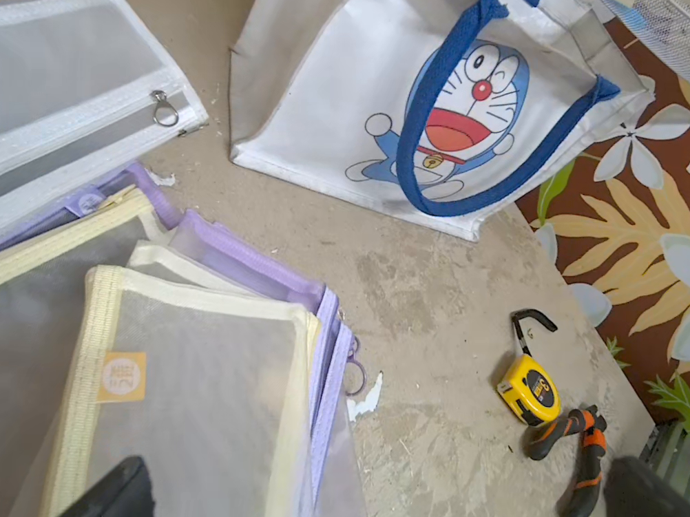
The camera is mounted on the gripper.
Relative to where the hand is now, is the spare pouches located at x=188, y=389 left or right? left
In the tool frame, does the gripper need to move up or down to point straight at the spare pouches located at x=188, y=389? down
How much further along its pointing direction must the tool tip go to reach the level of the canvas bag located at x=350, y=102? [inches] 12.1
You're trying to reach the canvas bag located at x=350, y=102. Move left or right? left
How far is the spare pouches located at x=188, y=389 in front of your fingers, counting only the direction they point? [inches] 4.0
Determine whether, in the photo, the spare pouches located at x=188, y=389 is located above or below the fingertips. above
